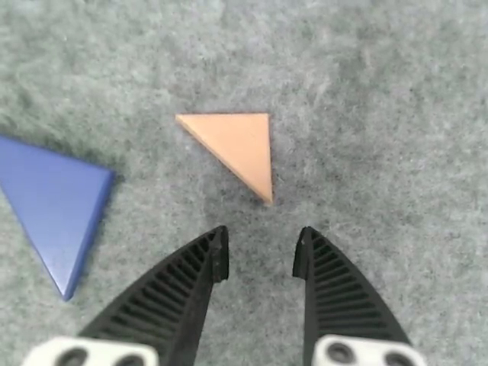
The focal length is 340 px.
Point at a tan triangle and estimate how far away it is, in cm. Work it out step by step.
Position in the image: (237, 149)
Edges: (221, 161), (266, 112)
Apparent size = √((266 − 221)² + (161 − 112)²) = 67 px
Real size ≈ 2.5 cm
Distance from the camera = focal length × real size / apparent size = 340 × 2.5 / 67 = 12.7 cm
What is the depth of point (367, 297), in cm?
9.7
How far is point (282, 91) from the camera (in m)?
0.139
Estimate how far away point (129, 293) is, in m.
0.092
